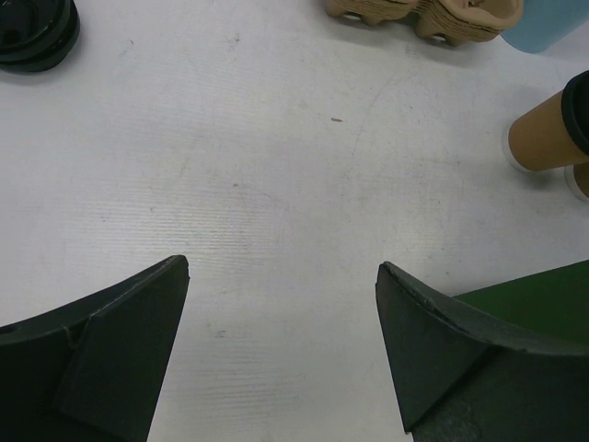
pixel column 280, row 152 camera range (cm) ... 34.4
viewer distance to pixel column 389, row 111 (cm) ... 38.3
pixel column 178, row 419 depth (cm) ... 28.8
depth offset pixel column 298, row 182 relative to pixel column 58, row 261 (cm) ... 6.2
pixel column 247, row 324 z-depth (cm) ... 31.3
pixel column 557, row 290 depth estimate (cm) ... 21.0
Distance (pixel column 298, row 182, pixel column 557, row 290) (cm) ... 21.6
